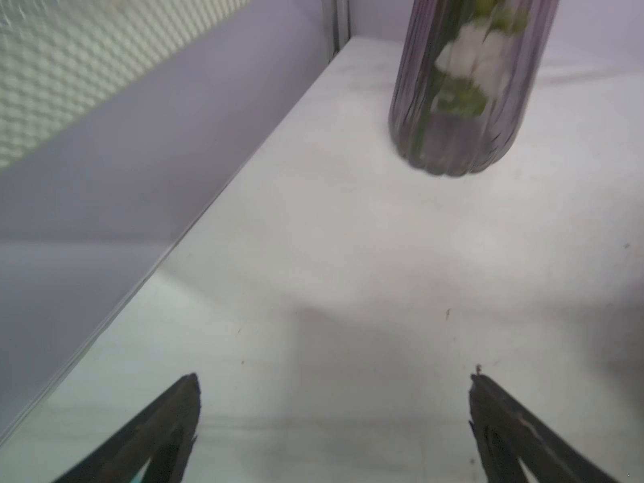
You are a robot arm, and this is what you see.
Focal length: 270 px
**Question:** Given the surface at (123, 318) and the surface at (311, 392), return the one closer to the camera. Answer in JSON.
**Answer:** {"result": "surface at (311, 392)"}

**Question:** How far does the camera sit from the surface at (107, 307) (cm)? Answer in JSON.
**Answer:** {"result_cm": 21.0}

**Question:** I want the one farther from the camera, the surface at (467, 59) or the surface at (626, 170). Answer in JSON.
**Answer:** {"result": "surface at (626, 170)"}

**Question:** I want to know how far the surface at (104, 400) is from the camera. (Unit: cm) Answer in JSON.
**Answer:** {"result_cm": 17.5}

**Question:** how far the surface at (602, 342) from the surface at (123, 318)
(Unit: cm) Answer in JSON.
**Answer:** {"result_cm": 30.6}

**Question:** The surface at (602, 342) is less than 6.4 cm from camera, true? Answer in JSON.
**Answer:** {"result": false}

